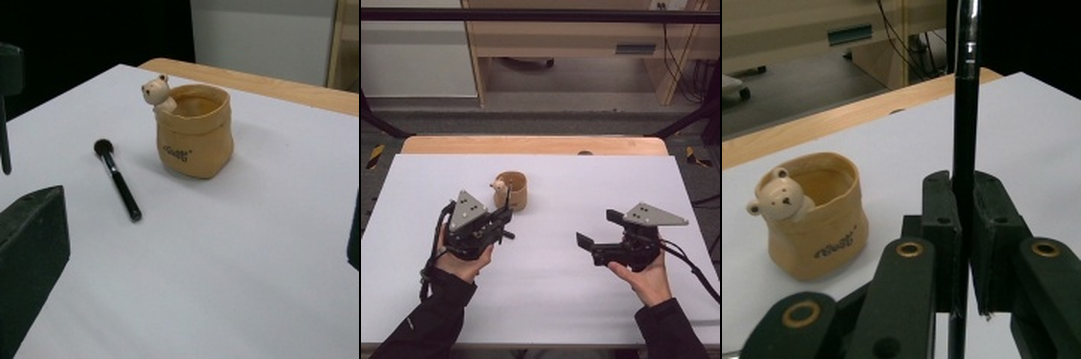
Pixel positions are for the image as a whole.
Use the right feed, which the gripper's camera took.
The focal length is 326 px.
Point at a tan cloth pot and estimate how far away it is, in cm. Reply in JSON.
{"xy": [820, 228], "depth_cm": 23.9}
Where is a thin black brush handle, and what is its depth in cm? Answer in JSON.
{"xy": [964, 113], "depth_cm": 8.9}
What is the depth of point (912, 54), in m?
1.757
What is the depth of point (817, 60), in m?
2.167
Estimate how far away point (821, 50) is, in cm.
143.3
